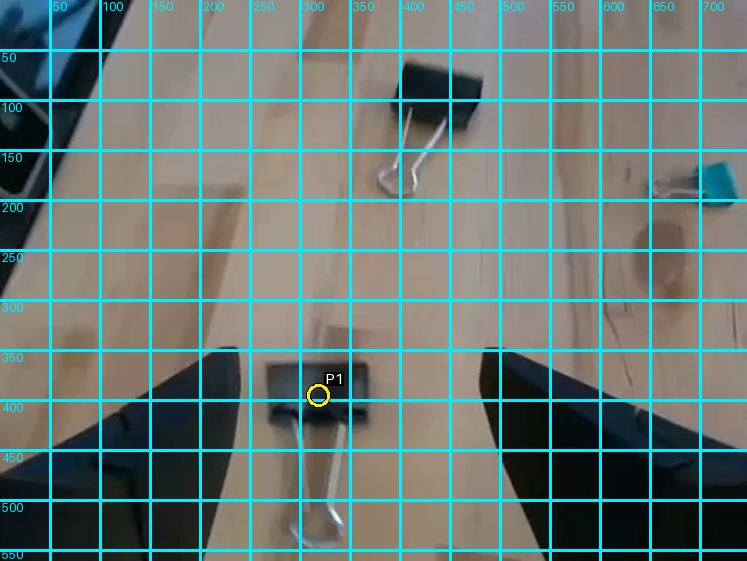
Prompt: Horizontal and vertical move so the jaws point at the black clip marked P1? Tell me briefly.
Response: 11 mm to the left and 38 mm down, roughly.

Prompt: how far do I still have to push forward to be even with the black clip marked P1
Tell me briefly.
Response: 46 mm.

